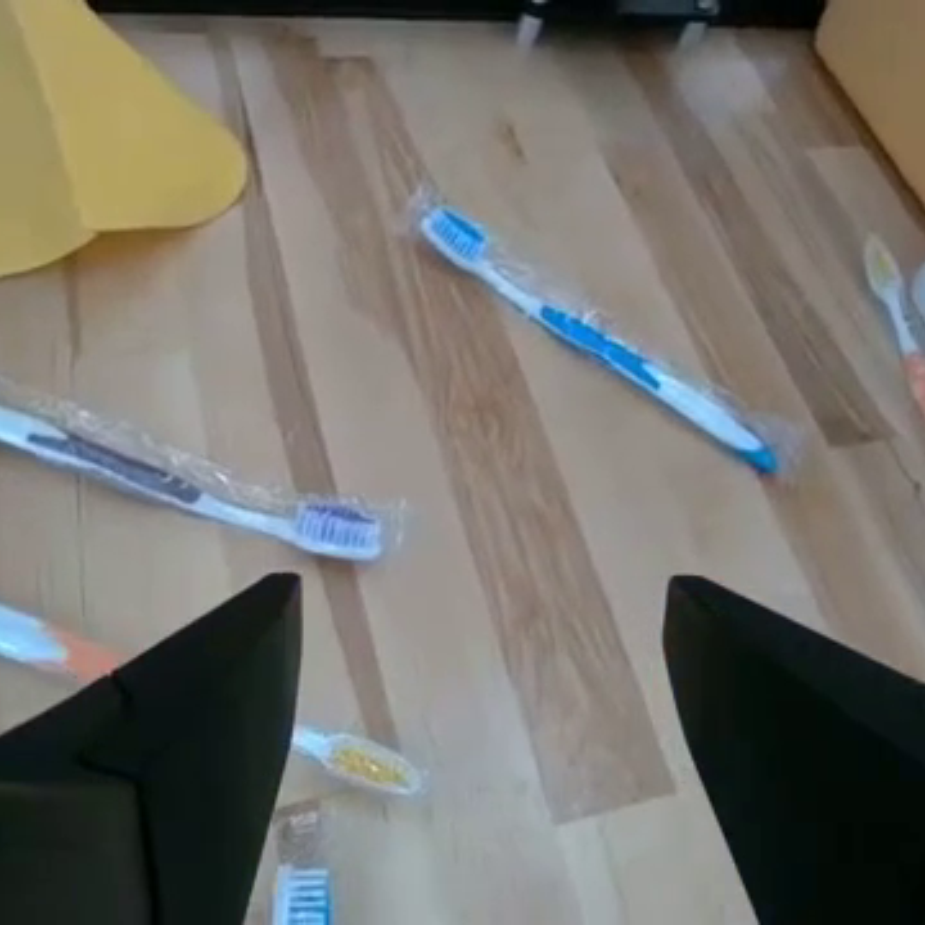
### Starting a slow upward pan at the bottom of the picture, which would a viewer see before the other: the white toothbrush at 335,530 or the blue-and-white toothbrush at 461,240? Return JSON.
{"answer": "the white toothbrush"}

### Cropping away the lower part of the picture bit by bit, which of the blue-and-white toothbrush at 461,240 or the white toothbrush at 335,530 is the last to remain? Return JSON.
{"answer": "the blue-and-white toothbrush"}

